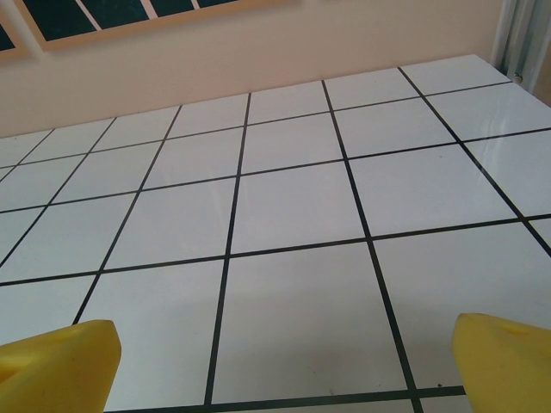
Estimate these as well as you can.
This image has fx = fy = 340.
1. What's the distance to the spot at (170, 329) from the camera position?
Roughly 8.1 inches.
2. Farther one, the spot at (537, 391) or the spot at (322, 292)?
The spot at (322, 292).
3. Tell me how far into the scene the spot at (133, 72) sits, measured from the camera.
Roughly 17.8 inches.
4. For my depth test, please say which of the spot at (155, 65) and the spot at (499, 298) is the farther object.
The spot at (155, 65).
